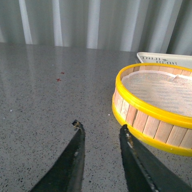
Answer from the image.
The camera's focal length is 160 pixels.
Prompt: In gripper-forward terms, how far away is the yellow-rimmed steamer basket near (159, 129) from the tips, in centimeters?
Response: approximately 10.2 cm

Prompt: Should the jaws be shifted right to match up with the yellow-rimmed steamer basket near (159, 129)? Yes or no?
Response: yes

